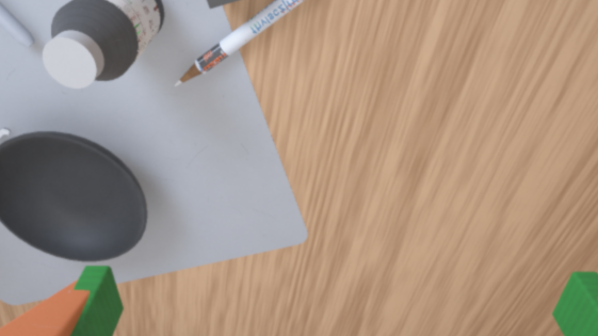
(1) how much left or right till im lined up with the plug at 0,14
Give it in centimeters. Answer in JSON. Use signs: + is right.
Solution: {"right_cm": -24.1}
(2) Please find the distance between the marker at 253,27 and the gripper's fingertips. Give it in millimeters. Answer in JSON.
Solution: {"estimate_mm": 301}
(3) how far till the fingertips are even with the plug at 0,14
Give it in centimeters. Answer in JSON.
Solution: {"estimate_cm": 29.7}
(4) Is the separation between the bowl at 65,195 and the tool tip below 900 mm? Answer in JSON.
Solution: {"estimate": true}
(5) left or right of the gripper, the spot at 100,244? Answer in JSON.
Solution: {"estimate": "left"}
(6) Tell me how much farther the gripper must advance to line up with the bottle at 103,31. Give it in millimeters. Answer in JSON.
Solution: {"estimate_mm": 212}
